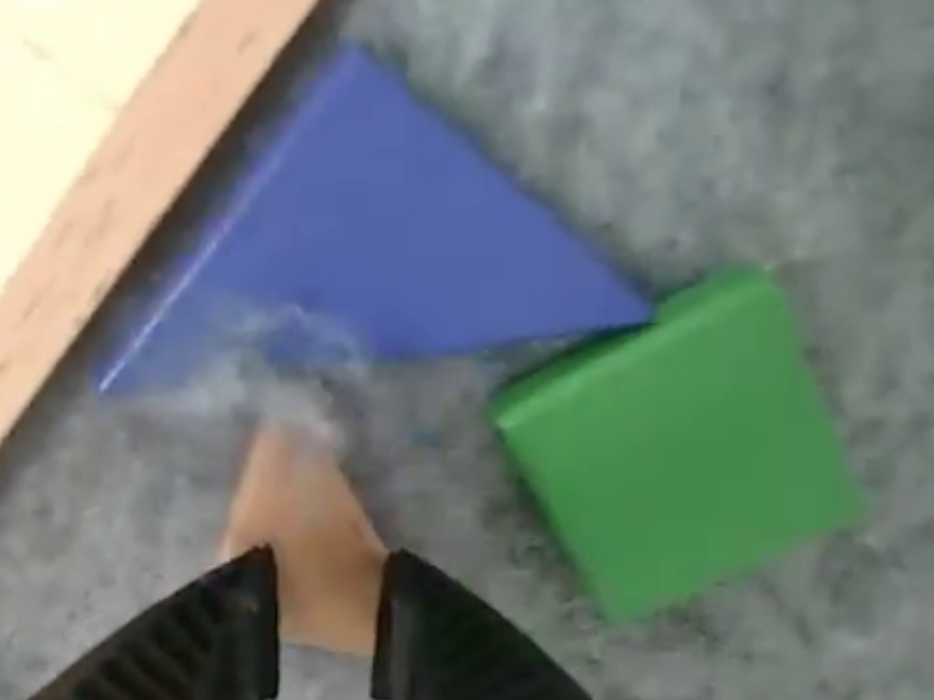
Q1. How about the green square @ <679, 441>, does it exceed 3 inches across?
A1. no

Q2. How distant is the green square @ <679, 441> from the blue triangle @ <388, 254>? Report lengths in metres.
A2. about 0.039 metres

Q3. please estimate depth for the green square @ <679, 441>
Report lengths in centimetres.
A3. about 11.1 centimetres

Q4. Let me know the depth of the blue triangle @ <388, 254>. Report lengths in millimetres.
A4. about 105 millimetres

